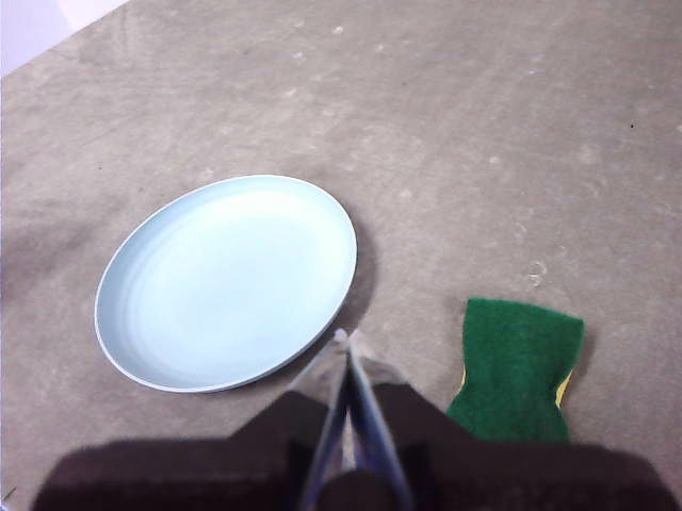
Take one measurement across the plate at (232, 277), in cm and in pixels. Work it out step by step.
Physical size ≈ 19.5 cm
Edge pixels: (101, 346), (350, 222)
Size in pixels = √((350 − 101)² + (346 − 222)²) = 278 px
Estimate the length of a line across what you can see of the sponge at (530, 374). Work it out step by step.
Physical size ≈ 5.6 cm
Edge pixels: (465, 365), (567, 379)
Size in pixels = √((567 − 465)² + (379 − 365)²) = 103 px
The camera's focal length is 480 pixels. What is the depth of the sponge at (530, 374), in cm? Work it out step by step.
Depth = focal length × physical size / size in pixels = 480 × 5.6 / 103 = 26.1 cm
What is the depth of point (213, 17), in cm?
71.1
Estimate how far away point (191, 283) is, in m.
0.383
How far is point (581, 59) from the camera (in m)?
0.494
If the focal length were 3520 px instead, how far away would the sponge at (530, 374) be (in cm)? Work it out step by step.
Depth = focal length × physical size / size in pixels = 3520 × 5.6 / 103 = 191.4 cm
